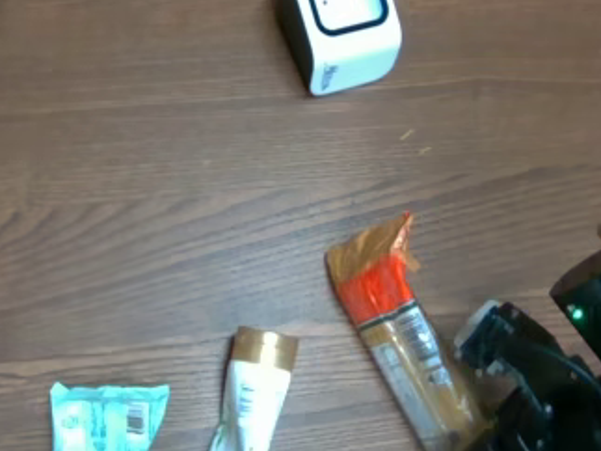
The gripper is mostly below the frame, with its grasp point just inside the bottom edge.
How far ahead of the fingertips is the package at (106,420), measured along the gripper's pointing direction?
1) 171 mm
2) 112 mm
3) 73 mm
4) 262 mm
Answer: 4)
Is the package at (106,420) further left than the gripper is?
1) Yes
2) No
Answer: 1)
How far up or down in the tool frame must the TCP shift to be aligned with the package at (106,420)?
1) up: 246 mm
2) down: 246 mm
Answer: 2)
